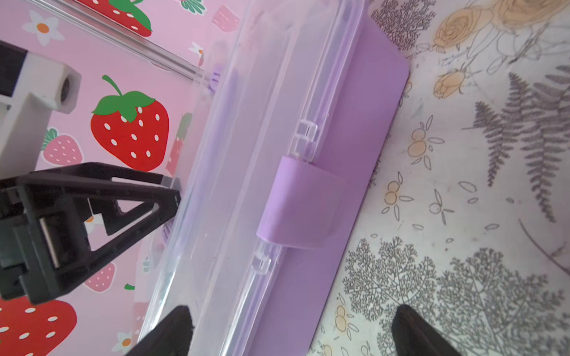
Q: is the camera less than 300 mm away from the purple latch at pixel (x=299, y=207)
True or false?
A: True
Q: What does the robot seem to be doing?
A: Handling a closed plastic case, perhaps to open it
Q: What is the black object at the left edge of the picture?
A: A robot gripper
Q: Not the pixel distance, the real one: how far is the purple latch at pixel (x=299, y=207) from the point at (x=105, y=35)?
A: 693 mm
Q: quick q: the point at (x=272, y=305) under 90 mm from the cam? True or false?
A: False
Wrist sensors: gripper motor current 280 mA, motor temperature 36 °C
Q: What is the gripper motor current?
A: 280 mA
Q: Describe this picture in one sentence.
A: A black and white robot gripper is at a closed plastic case with a clear lid, a purple base and a purple latch, lying across a pink strawberry-print cloth and a pale cloth with a plant pattern.
